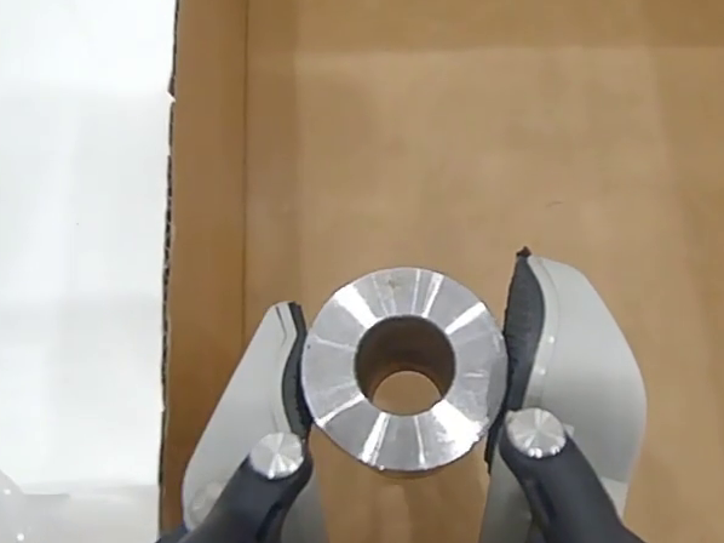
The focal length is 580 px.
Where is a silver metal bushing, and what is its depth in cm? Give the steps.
Position in the image: (390, 323)
Edge pixels: (403, 268), (403, 473)
Apparent span = 473 - 268 = 205 px
True span ≈ 3.9 cm
Distance from the camera = focal length × true span / apparent span = 580 × 3.9 / 205 = 11.0 cm
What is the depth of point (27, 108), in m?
0.21
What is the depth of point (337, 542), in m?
0.17
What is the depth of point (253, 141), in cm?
20.3
